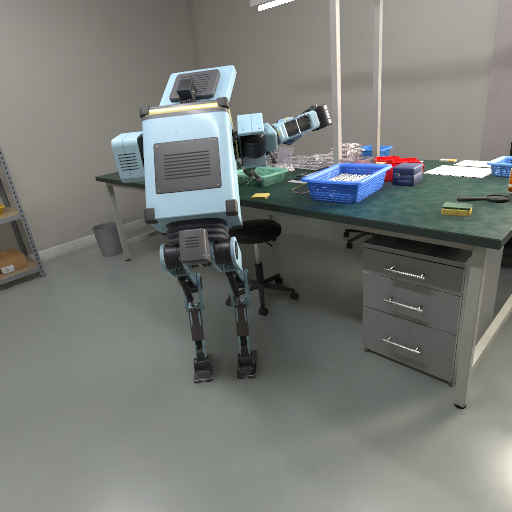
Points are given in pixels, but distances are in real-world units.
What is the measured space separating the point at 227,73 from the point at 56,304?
2084 mm

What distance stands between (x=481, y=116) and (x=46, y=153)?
3.550 meters

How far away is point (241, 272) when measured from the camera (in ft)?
5.830

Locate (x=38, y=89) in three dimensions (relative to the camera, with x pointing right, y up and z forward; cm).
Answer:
(-189.0, 144.7, 334.6)

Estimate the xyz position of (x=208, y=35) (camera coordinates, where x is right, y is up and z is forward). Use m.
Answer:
(-0.511, 2.373, 4.144)

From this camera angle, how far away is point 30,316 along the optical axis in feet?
8.714

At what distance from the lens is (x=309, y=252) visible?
318.2cm

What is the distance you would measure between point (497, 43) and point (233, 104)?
8.434ft

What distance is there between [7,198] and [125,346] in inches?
80.70

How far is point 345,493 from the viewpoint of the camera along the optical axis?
1281 millimetres

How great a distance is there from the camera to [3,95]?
3179 mm

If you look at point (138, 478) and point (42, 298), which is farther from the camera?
point (42, 298)

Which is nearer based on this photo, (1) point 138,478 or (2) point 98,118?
(1) point 138,478

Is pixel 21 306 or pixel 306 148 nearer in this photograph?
pixel 21 306

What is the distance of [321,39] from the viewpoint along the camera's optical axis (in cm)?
326.0

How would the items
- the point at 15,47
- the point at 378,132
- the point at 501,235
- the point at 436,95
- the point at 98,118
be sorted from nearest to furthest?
the point at 501,235 → the point at 378,132 → the point at 436,95 → the point at 15,47 → the point at 98,118

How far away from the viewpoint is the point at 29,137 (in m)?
3.372

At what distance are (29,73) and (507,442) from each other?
406.8 cm

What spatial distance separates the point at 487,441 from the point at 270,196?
4.487ft

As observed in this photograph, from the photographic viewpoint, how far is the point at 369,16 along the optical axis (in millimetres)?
2926

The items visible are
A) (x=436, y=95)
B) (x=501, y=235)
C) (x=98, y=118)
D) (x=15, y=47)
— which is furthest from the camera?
(x=98, y=118)

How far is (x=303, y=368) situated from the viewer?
187.3 cm

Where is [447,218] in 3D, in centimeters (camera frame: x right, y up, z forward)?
(69.9, 13.7, 140.5)
